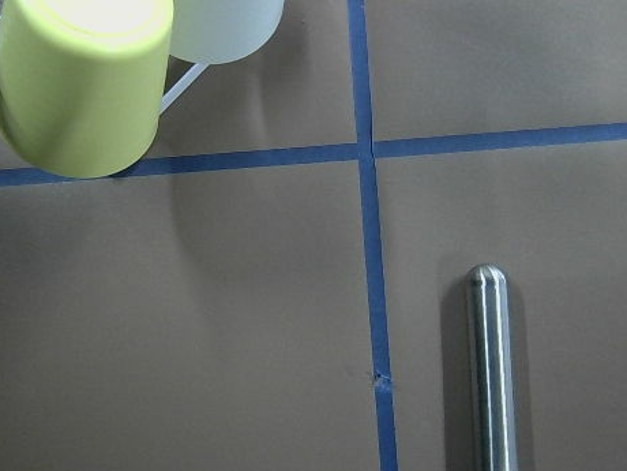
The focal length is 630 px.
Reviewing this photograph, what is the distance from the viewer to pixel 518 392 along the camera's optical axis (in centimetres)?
36.9

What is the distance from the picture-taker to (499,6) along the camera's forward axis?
1.230 feet

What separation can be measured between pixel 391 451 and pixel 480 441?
0.050 meters

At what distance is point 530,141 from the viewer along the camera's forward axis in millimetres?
373

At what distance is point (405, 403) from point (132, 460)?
0.162 metres

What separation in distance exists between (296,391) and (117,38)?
0.225 m

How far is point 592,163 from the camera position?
373 millimetres

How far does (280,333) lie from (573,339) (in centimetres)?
16.8

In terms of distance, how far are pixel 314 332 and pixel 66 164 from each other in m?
0.171

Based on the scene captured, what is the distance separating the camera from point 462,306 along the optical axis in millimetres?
369

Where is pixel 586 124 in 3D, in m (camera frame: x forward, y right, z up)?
(0.374, 0.157, 0.063)

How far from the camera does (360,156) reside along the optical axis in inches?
14.62

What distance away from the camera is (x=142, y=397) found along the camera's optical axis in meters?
0.365

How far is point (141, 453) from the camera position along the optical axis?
36.4 centimetres

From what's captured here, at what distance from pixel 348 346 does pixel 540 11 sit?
0.731 feet

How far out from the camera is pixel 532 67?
0.374 meters

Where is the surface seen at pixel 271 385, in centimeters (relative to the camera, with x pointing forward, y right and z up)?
(36.6, -2.4, -8.7)

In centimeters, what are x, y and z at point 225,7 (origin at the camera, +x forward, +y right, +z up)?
(25.3, -3.5, 9.1)
